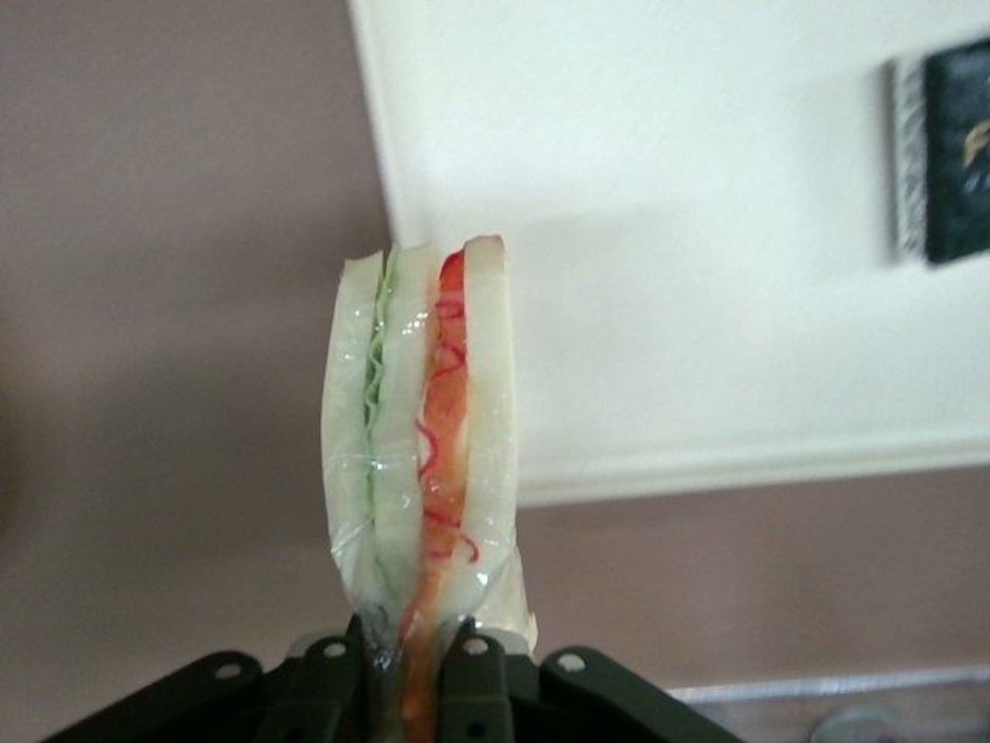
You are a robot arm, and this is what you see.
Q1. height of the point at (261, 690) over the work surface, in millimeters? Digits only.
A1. 177

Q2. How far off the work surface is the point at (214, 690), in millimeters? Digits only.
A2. 182

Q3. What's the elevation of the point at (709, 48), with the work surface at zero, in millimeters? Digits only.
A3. 0

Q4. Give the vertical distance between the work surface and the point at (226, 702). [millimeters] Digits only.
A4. 182

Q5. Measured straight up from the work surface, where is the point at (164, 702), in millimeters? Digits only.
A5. 185

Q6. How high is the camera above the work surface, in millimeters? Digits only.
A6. 250

